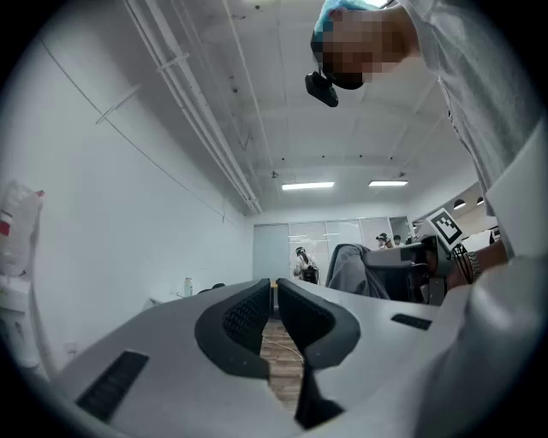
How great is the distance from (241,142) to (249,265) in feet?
10.261

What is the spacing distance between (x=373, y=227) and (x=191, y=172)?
4.869m

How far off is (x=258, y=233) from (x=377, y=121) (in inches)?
168.53

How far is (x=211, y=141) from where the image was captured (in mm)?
1565

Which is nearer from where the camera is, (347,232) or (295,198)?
(347,232)

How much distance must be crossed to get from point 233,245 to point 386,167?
4788mm

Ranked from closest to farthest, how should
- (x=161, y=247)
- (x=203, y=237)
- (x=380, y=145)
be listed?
(x=161, y=247)
(x=203, y=237)
(x=380, y=145)

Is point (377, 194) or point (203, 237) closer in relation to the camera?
point (203, 237)

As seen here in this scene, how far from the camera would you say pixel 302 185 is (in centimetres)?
284.7

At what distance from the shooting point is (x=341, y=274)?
0.529ft

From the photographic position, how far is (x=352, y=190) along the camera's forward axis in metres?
3.958

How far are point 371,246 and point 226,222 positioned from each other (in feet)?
13.464

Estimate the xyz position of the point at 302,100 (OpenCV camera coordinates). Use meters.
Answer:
(0.539, -2.159, 1.884)

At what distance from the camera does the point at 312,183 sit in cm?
279.3

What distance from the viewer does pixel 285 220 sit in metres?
3.952

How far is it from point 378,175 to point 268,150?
3.567m

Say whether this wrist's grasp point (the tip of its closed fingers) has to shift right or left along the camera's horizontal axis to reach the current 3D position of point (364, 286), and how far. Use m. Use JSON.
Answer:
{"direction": "right", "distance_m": 0.107}

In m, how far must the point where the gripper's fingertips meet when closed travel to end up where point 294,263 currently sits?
3.654

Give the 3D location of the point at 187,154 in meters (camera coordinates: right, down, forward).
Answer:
(-1.327, -0.962, 1.659)

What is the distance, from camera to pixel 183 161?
1593 millimetres

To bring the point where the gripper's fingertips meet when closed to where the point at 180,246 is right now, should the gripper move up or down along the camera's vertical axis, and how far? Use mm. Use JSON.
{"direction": "down", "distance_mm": 344}

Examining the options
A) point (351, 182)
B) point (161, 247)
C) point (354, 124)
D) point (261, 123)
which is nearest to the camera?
point (161, 247)

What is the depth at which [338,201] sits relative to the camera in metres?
3.914

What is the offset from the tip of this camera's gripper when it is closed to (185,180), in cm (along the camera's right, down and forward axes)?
(-129.7, -58.1, 153.7)

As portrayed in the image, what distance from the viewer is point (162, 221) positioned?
1.226 meters

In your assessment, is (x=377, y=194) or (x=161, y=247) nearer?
(x=161, y=247)

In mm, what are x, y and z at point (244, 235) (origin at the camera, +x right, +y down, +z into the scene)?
(-892, 579, 3888)
